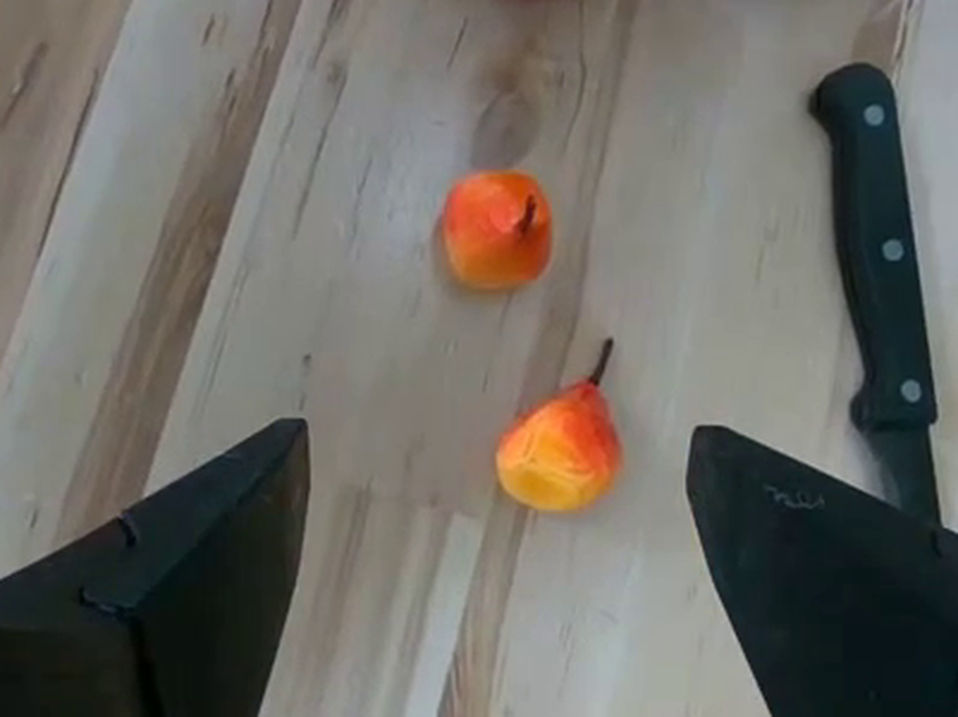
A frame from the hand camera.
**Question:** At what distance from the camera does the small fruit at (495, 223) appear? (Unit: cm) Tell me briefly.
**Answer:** Seen from the camera, the small fruit at (495, 223) lies at a depth of 18.9 cm.

